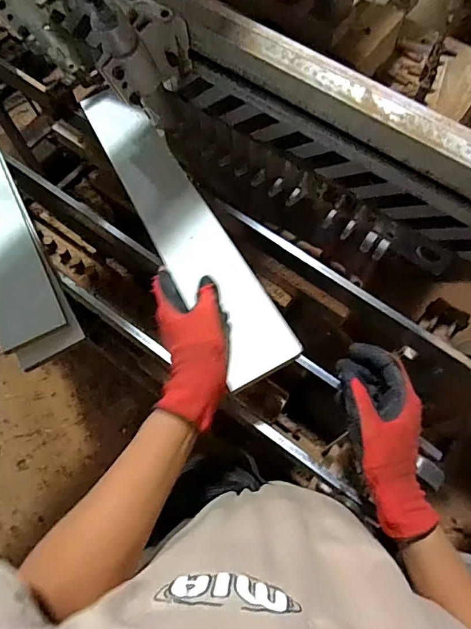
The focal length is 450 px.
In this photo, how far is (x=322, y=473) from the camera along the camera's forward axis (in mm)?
508

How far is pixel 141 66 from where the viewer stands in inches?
20.56

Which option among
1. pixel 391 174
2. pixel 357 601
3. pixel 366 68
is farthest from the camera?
pixel 366 68

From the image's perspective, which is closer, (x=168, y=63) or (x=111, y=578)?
(x=111, y=578)

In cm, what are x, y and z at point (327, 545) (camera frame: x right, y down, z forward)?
(7.4, 18.5, 36.4)

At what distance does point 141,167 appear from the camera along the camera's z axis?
626mm

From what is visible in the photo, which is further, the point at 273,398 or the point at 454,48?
the point at 454,48

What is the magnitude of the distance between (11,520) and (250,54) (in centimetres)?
108.8

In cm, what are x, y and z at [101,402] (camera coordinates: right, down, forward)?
(-34.4, 22.5, 118.2)

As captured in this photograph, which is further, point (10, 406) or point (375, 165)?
point (10, 406)

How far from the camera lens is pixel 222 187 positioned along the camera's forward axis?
0.98 meters

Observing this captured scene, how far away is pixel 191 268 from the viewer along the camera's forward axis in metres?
0.53

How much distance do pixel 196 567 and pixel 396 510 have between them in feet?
0.78

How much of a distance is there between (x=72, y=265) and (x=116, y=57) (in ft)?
1.13

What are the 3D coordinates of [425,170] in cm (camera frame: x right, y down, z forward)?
(19.3, -14.6, 44.8)

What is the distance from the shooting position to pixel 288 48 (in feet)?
1.49

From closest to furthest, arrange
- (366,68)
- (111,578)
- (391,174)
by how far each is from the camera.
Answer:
(111,578), (391,174), (366,68)

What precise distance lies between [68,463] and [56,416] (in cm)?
12.1

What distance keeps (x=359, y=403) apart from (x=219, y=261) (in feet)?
0.73

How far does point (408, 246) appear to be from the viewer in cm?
62.2

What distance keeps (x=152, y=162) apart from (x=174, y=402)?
1.197 feet

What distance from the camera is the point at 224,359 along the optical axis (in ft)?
1.46

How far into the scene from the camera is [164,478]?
408 millimetres
